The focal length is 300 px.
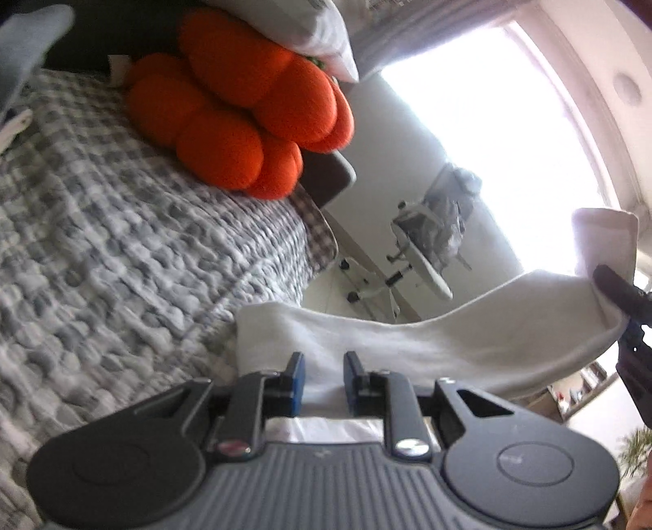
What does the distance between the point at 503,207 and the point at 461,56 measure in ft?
4.086

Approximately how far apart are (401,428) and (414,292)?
242.0 centimetres

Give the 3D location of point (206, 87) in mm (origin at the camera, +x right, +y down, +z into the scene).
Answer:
(-160, -278, 333)

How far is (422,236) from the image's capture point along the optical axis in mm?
1655

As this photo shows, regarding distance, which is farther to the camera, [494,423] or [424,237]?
[424,237]

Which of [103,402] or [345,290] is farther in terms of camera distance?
[345,290]

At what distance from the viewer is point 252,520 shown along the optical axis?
0.041 meters

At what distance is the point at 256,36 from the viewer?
0.295 m

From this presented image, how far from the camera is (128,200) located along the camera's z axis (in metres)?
0.247

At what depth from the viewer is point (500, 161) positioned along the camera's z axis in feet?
6.269

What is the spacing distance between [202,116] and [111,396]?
0.348 m

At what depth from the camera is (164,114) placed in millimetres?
310

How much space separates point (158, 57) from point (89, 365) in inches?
17.98

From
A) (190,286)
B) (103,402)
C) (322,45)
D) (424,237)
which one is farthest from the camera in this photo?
(424,237)

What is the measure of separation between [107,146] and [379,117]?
203.3 centimetres

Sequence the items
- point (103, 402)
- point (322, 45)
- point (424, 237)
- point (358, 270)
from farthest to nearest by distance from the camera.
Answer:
point (358, 270)
point (424, 237)
point (322, 45)
point (103, 402)

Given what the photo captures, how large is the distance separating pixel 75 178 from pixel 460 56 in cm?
248.1

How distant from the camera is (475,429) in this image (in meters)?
0.065

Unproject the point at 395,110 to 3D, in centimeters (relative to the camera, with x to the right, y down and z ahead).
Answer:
(51.1, -125.5, 184.8)

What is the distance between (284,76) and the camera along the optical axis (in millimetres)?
334

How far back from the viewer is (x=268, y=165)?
0.431m

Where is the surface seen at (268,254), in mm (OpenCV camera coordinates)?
(-77, -49, 426)

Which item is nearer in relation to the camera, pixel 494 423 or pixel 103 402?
pixel 494 423
